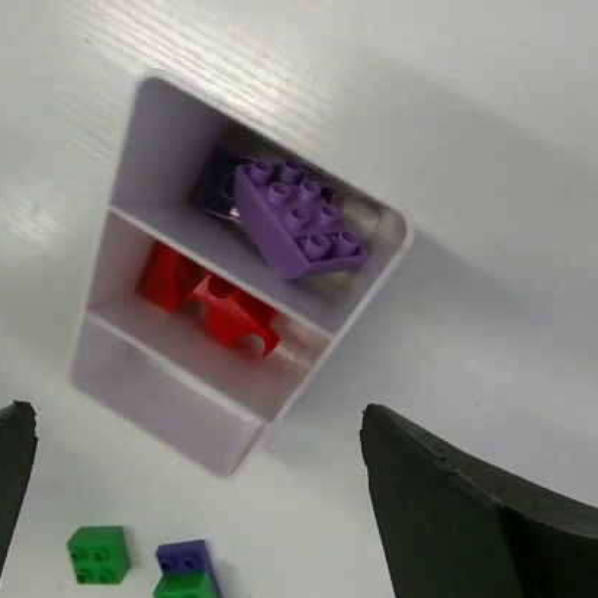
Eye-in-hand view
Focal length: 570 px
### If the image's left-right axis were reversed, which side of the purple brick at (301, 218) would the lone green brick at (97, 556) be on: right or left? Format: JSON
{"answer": "right"}

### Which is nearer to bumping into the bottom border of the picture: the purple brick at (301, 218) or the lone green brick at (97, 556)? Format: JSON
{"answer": "the lone green brick"}

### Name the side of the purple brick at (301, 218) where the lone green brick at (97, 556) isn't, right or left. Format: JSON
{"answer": "right"}

